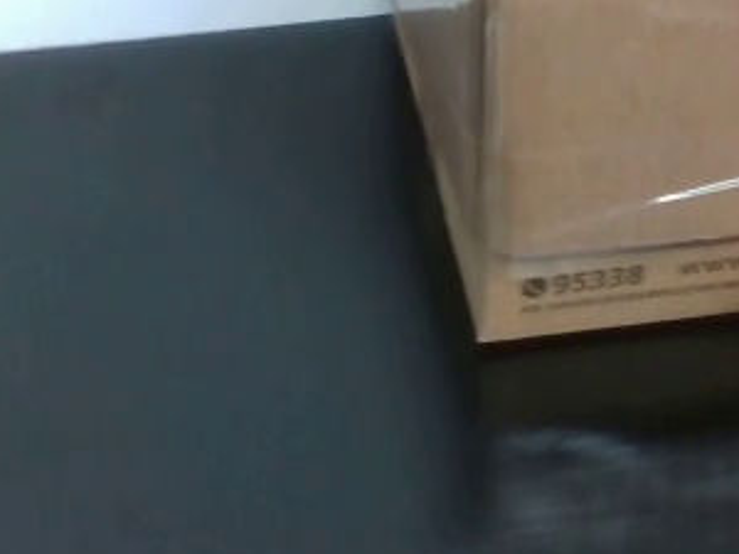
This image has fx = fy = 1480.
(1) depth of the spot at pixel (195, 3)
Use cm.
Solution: approximately 63.9 centimeters
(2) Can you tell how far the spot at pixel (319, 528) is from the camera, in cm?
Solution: approximately 43.6 centimeters
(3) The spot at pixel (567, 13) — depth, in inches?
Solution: approximately 15.8 inches
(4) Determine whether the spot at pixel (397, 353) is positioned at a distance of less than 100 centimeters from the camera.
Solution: yes
